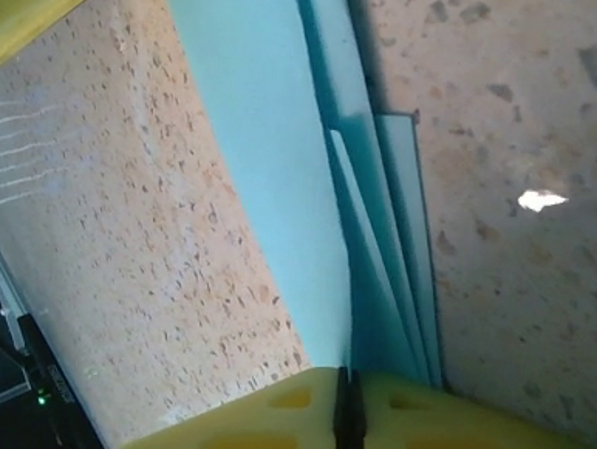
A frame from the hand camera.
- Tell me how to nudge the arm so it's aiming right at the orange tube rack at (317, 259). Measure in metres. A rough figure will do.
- This photo doesn't show any orange tube rack.
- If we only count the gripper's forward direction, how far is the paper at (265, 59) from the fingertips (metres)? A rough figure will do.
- The paper at (265, 59): 0.02m.
